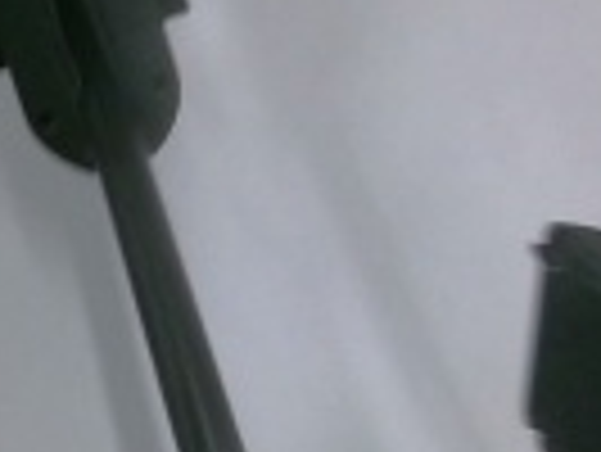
The distance between the lens and the point at <223, 15> is 217 mm.
Of the point at <20, 183> and the point at <549, 354>, the one nearer the lens is the point at <549, 354>.
The distance between the lens and the point at <277, 6> is 218 mm.
The estimated depth of the point at <449, 146> from the camera is 201 mm.
Measured point to point, the point at <549, 354> and the point at <449, 146> are 108 mm apart.
From the lens, the point at <467, 2> is about 215 mm away.
Straight-line distance, the point at <133, 133> to the point at <223, 15>: 79 mm.
